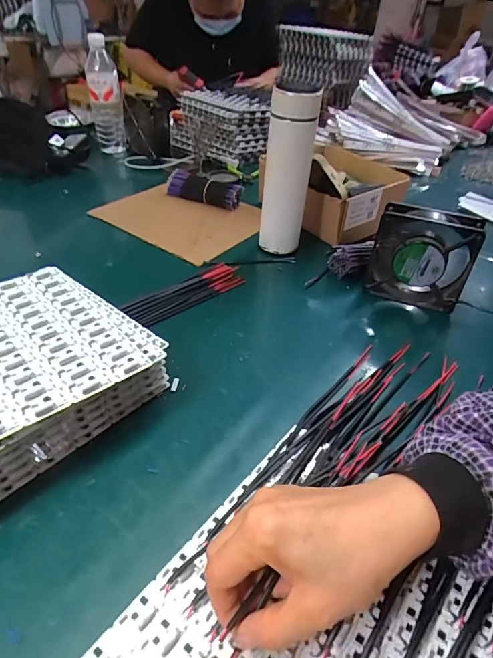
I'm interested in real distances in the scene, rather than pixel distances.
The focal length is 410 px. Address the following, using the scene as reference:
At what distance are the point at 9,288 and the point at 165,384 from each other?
0.182 meters

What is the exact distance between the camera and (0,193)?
0.823 metres

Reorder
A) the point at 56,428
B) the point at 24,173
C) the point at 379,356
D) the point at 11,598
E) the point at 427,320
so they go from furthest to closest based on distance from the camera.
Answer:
1. the point at 24,173
2. the point at 427,320
3. the point at 379,356
4. the point at 56,428
5. the point at 11,598

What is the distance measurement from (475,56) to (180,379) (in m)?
2.274

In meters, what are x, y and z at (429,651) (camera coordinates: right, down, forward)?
(0.113, 0.199, 0.257)

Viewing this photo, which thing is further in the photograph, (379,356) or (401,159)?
(401,159)

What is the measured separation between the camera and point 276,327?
50.1 cm

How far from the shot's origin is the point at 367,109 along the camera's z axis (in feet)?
3.589

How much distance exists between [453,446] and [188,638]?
20.5cm

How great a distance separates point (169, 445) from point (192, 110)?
82.4 centimetres

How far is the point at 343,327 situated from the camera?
20.29 inches

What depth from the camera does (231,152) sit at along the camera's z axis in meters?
0.923

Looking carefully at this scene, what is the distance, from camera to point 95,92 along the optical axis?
0.861 metres

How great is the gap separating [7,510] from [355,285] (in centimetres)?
47.1

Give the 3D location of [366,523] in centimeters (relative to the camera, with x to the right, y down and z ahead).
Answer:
(6.5, 10.6, 22.6)

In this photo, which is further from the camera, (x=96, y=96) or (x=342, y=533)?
(x=96, y=96)

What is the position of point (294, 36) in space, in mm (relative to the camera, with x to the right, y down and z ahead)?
(132, -794, 1128)

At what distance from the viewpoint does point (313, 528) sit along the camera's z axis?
0.738ft

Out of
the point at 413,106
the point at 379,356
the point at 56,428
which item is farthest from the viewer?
the point at 413,106

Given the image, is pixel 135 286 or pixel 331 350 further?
pixel 135 286

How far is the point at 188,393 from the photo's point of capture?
414mm

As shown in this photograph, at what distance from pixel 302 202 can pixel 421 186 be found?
510 mm

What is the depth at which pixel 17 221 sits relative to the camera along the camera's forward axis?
0.773m
